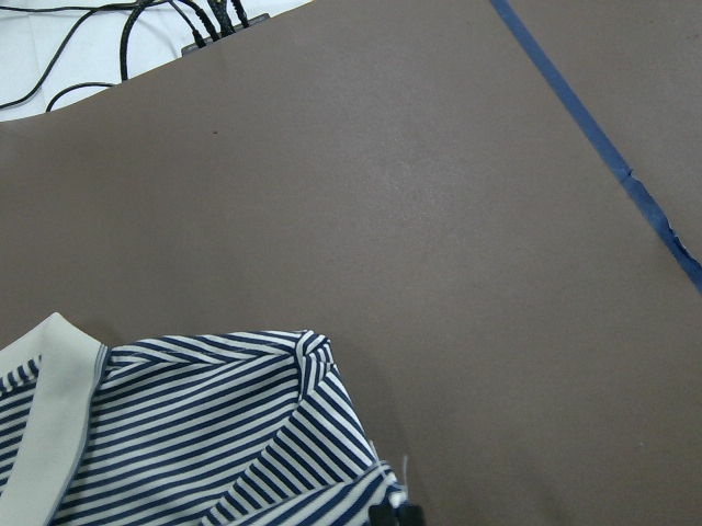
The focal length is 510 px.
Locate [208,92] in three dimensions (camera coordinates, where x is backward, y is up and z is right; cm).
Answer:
(-35.8, 11.9, -10.1)

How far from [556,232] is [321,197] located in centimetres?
13.9

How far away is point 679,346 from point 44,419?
1.105 ft

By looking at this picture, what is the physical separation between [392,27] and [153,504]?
331 mm

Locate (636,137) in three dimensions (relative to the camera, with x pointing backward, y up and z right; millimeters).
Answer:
(-300, 73, 168)

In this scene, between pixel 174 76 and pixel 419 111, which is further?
pixel 174 76

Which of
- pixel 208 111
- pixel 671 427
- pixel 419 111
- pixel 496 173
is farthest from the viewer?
pixel 208 111

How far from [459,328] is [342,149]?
136 millimetres

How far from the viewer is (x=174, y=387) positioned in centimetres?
27.8

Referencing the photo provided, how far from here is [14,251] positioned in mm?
330

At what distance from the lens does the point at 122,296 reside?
309mm

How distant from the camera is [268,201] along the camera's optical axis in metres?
0.319

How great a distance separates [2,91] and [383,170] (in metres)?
0.463

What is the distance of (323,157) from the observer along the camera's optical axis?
32.6 cm

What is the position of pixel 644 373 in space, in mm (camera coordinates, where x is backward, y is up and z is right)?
(-252, -56, 146)

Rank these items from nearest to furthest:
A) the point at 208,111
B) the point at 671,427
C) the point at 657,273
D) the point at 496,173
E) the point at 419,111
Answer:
the point at 671,427 → the point at 657,273 → the point at 496,173 → the point at 419,111 → the point at 208,111

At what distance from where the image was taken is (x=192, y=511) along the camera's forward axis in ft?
0.830

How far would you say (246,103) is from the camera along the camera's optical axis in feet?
1.149

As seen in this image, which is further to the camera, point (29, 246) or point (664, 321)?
point (29, 246)

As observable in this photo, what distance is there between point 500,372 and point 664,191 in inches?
5.53

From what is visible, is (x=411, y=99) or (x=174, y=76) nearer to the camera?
(x=411, y=99)

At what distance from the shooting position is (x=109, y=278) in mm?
314

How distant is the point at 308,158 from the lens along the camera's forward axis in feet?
1.072
